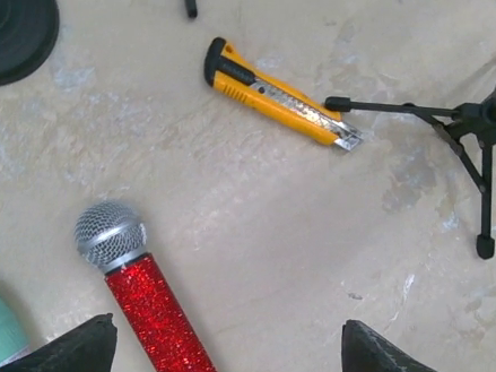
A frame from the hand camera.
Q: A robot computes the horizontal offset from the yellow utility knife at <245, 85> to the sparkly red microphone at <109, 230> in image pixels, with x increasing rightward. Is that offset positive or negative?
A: negative
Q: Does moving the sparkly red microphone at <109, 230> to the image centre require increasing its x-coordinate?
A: yes
